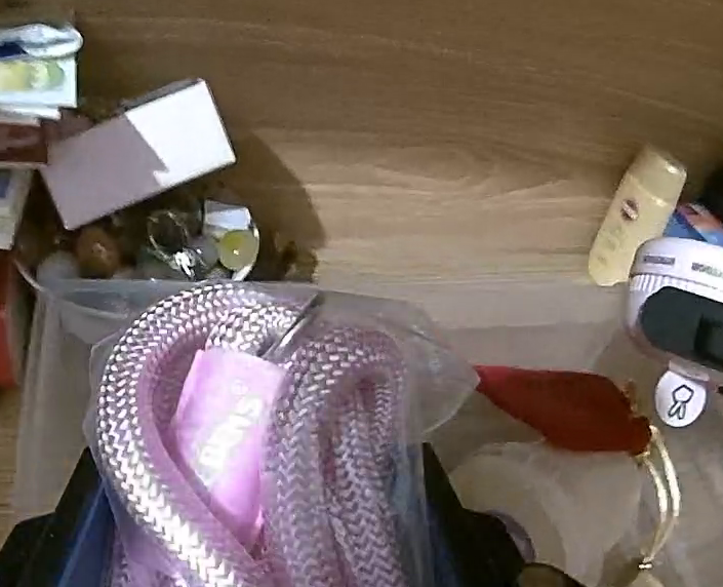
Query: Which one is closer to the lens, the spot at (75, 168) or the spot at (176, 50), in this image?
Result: The spot at (75, 168), by the look of it.
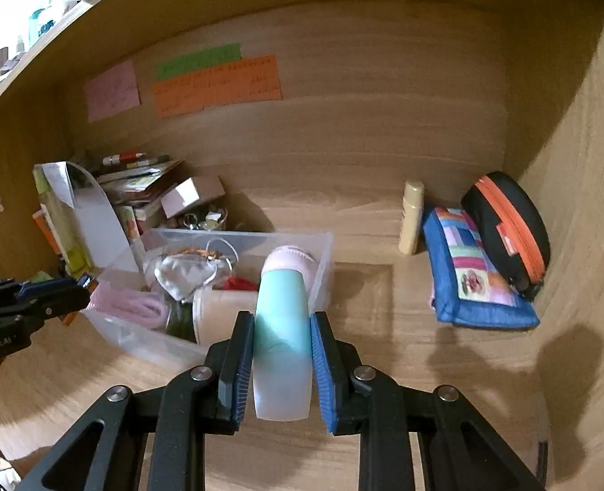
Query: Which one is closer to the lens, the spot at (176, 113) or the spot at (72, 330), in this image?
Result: The spot at (72, 330), by the look of it.
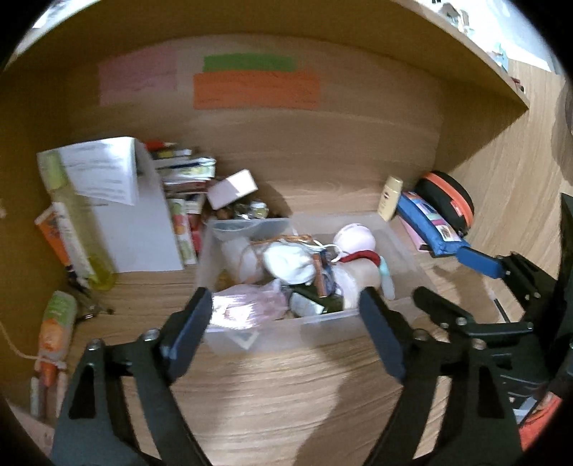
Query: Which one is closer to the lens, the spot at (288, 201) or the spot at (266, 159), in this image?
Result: The spot at (266, 159), by the look of it.
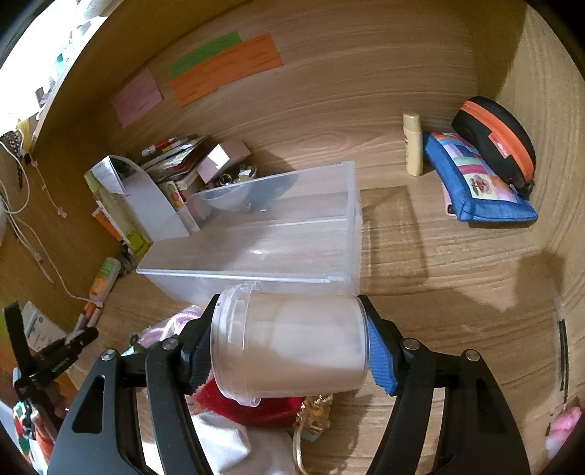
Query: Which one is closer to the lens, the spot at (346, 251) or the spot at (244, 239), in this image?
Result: The spot at (346, 251), by the look of it.
